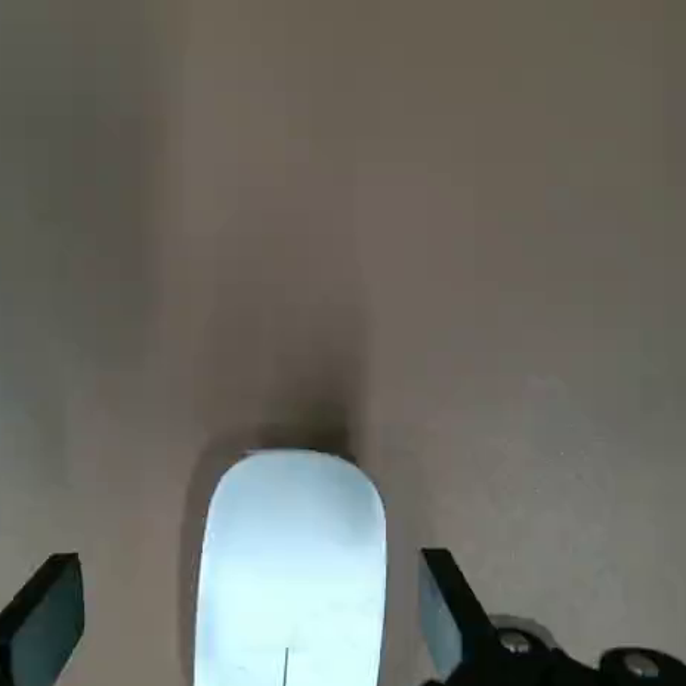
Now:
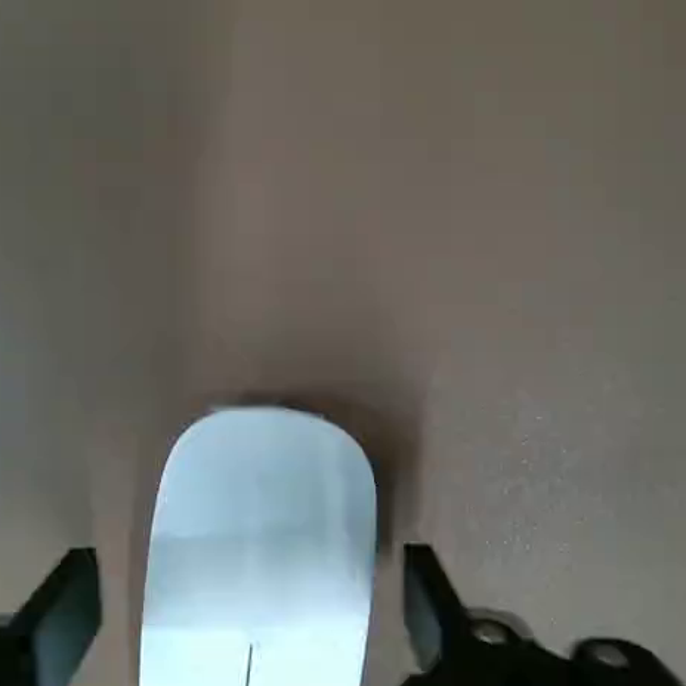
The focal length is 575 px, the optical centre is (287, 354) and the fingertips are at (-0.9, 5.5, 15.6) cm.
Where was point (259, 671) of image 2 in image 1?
[294, 670]
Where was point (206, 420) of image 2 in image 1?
[243, 462]
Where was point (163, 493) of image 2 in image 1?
[210, 529]
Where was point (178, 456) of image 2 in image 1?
[221, 495]
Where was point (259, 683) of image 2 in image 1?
[295, 680]
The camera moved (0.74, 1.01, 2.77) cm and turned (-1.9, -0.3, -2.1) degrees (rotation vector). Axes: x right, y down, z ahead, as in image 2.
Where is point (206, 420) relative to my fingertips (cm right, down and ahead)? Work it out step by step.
In image 1: (243, 462)
Lens distortion: small
Corrected for the turn = (243, 462) rotated by (1.9, 0.3, 2.1) degrees = (243, 441)
Shift in x = 243 - 206 = 37 px
Pixels from centre = 243 - 287 = -44 px
Depth = (focal length · move right - pixels from centre · move ahead) / shift = (575 · 0.74 - (-44) · 2.77) / 37 = (425.5 - (-121.88)) / 37 = 547.38 / 37 = 14.8 cm
Right of the camera = (x - centre x) · depth / focal length = (206 - 287) · 14.8 / 575 = -2.1 cm
Down from the camera = (y - centre y) · depth / focal length = (420 - 354) · 14.8 / 575 = 1.7 cm
From the fingertips = (right, down, depth) - fingertips = (-2.1, 1.7, 14.8) - (-0.9, 5.5, 15.6) = (-1.2, -3.8, -0.8) cm
Between the fingers? no
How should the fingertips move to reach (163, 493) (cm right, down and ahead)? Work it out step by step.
In image 1: (210, 529)
Lens distortion: small
Corrected for the turn = (210, 529) rotated by (1.9, 0.3, 2.1) degrees = (208, 505)
Shift in x = 208 - 163 = 45 px
Pixels from centre = 208 - 287 = -79 px
Depth = (focal length · move right - pixels from centre · move ahead) / shift = (575 · 0.74 - (-79) · 2.77) / 45 = (425.5 - (-218.83)) / 45 = 644.33 / 45 = 14.3 cm
Right of the camera = (x - centre x) · depth / focal length = (163 - 287) · 14.3 / 575 = -3.1 cm
Down from the camera = (y - centre y) · depth / focal length = (493 - 354) · 14.3 / 575 = 3.5 cm
From the fingertips = (right, down, depth) - fingertips = (-3.1, 3.5, 14.3) - (-0.9, 5.5, 15.6) = (-2.2, -2.0, -1.3) cm
Between the fingers? no
